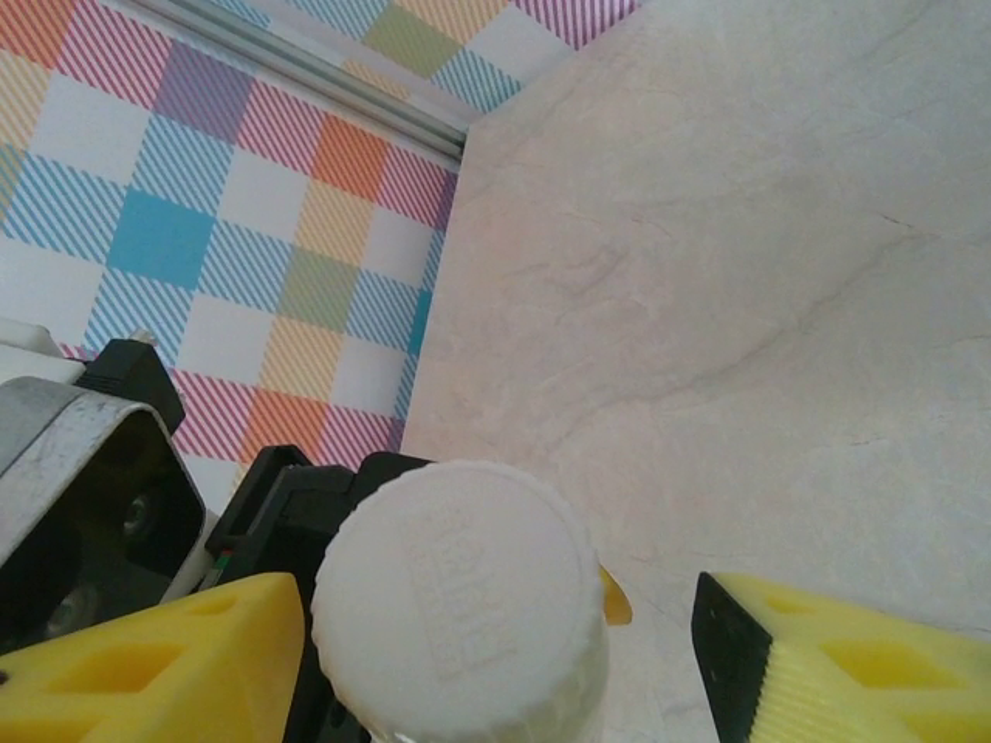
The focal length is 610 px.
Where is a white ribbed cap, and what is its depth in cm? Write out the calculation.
Position in the image: (459, 627)
Opposite edges: (313, 602), (601, 602)
Apparent span = 601 - 313 = 288 px
Physical span: about 4.0 cm
Distance = focal length * physical span / apparent span = 610 * 4.0 / 288 = 8.5 cm
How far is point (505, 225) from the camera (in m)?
0.636
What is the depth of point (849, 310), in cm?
31.3
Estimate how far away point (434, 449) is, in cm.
64.5
